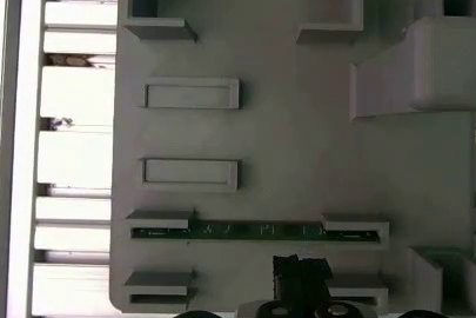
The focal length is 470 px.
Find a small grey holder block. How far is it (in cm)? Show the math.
Position in the image: (208, 176)
Endpoints: (143, 174), (237, 176)
Span in the image = sqrt((237 - 143)^2 + (176 - 174)^2) = 94 px
Physical span ≈ 5.4 cm
Depth = focal length * physical span / span in the image = 470 * 5.4 / 94 = 27.0 cm
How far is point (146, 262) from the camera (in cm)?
27.2
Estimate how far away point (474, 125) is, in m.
0.28
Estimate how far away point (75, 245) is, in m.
0.28
